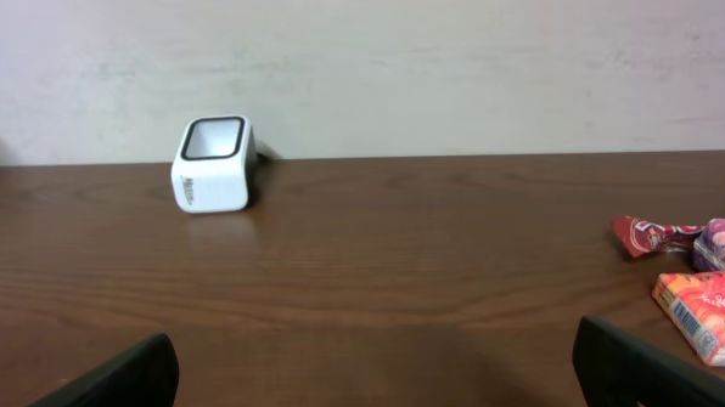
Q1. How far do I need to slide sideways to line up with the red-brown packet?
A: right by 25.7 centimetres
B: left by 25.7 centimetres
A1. A

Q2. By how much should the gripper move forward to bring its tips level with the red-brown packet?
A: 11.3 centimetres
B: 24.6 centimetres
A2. B

